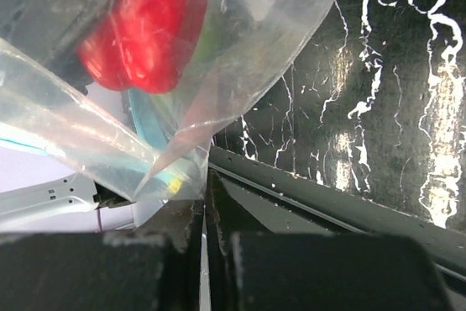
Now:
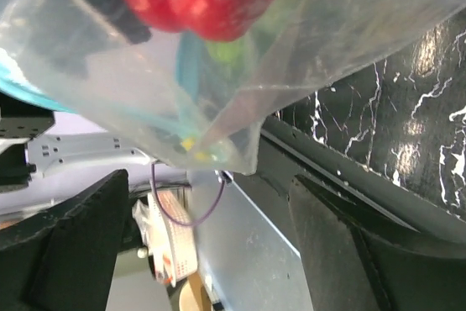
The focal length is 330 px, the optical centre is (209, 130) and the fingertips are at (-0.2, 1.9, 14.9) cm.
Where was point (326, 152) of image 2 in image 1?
[259, 168]
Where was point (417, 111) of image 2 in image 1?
[324, 115]
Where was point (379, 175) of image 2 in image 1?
[305, 178]
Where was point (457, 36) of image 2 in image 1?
[340, 49]
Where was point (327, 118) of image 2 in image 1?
[254, 135]
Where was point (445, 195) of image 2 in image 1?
[358, 184]
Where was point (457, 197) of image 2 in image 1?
[367, 184]
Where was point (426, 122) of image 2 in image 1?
[332, 123]
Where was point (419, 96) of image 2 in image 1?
[323, 102]
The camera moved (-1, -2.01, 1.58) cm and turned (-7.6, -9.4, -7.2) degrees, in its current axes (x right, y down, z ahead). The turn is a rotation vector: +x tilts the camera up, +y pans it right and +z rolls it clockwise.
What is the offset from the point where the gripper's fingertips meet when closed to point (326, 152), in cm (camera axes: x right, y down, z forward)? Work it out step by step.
Match in image 1: (259, 168)
Lens distortion: small
With the camera's turn undone = (259, 168) rotated by (7.6, 9.4, 7.2) degrees = (313, 134)
Parallax in y = 134 - 152 = -18 px
Pixels from centre = 134 - 130 = 4 px
Depth = (focal length * move down - pixels from centre * move ahead) / parallax = (330 * (-2.01) - 4 * 1.58) / (-18) = (-663.3 - 6.32) / (-18) = -669.62 / (-18) = 37.2 cm
Right of the camera = (x - centre x) * depth / focal length = (326 - 209) * 37.2 / 330 = 13.2 cm
Down from the camera = (y - centre y) * depth / focal length = (152 - 130) * 37.2 / 330 = 2.5 cm
Offset = (right, down, depth) - fingertips = (13.2, 2.5, 37.2) - (-0.2, 1.9, 14.9) = (13.4, 0.6, 22.3) cm
Would the fingertips close on that exact spot? no
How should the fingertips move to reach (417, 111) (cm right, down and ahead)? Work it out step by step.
Match in image 1: (324, 115)
Lens distortion: small
With the camera's turn undone = (324, 115) rotated by (7.6, 9.4, 7.2) degrees = (395, 87)
Parallax in y = 87 - 111 = -24 px
Pixels from centre = 87 - 130 = -43 px
Depth = (focal length * move down - pixels from centre * move ahead) / parallax = (330 * (-2.01) - (-43) * 1.58) / (-24) = (-663.3 - (-67.94)) / (-24) = -595.36 / (-24) = 24.8 cm
Right of the camera: about 15.9 cm
Down from the camera: about -1.5 cm
Offset = (right, down, depth) - fingertips = (15.9, -1.5, 24.8) - (-0.2, 1.9, 14.9) = (16.1, -3.4, 9.9) cm
Would the fingertips close on that exact spot? no
